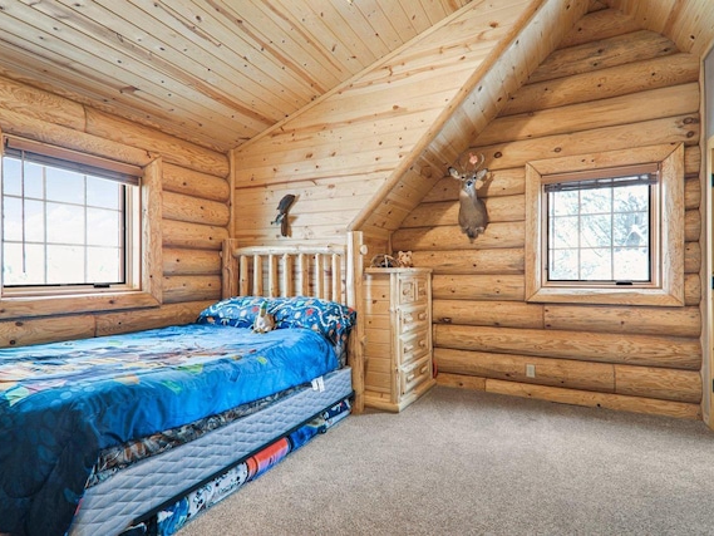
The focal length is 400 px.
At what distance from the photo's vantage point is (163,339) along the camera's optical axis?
2696 millimetres

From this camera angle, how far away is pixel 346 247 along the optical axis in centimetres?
331

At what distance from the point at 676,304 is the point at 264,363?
2.98 metres

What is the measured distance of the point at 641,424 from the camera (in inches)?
110

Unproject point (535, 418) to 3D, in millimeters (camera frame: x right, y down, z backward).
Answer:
(1327, 1119, -2937)

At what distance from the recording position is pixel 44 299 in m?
2.63

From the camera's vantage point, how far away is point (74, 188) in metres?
2.98

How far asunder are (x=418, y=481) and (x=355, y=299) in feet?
4.78

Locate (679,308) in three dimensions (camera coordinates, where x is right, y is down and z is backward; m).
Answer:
(2.42, 0.30, -2.93)

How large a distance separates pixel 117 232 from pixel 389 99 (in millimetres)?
2376

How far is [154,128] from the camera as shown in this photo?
3.27 metres

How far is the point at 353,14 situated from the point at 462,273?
2278 millimetres

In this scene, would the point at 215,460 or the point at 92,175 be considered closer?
the point at 215,460

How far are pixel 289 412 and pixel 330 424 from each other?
527 millimetres

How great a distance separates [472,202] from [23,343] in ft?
11.1

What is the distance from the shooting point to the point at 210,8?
232 centimetres

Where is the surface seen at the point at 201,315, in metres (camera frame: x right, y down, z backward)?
(-1.30, 0.40, -3.43)

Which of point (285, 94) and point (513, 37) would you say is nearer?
point (513, 37)

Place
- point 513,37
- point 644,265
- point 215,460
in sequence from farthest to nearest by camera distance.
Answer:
1. point 644,265
2. point 513,37
3. point 215,460

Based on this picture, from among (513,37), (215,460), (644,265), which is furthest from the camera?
(644,265)

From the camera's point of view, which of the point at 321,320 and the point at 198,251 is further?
the point at 198,251

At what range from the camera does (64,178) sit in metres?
2.91

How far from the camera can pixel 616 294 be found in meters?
3.10
